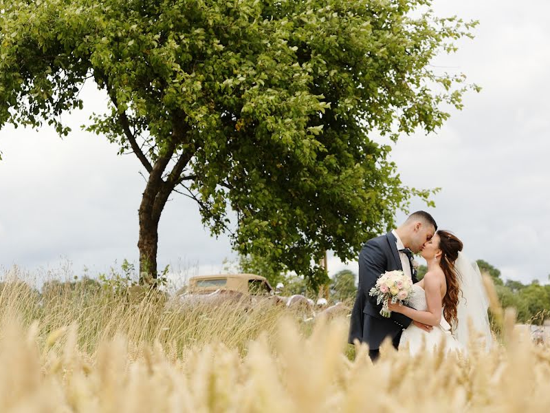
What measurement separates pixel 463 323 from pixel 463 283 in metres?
0.46

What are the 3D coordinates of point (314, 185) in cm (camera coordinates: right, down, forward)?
(86, -46, 1344)

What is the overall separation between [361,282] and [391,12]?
1108 cm

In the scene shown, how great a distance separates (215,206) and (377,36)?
5840 millimetres

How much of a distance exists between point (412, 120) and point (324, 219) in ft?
11.2

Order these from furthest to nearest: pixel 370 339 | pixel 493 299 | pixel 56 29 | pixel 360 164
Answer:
pixel 360 164 → pixel 56 29 → pixel 370 339 → pixel 493 299

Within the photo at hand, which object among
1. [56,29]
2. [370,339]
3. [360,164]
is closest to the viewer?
[370,339]

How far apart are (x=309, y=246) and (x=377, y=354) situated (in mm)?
9174

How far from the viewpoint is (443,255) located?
22.7ft

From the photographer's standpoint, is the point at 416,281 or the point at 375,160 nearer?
the point at 416,281

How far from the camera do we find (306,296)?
18432mm

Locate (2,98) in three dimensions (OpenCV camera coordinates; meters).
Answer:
(-6.02, -2.38, 13.42)

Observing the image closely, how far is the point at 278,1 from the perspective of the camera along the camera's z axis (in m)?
15.1

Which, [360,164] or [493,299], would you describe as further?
[360,164]

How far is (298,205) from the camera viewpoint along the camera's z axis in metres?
14.4

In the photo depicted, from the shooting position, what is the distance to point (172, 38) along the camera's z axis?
12581 millimetres

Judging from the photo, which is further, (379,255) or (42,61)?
(42,61)

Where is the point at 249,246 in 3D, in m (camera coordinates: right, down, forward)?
(-0.54, 0.86, 13.09)

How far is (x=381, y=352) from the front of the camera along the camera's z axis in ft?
4.71

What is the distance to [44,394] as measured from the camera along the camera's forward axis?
0.49m

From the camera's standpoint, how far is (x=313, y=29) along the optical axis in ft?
45.2

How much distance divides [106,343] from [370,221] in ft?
46.9

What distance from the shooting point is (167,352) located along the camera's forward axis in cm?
800
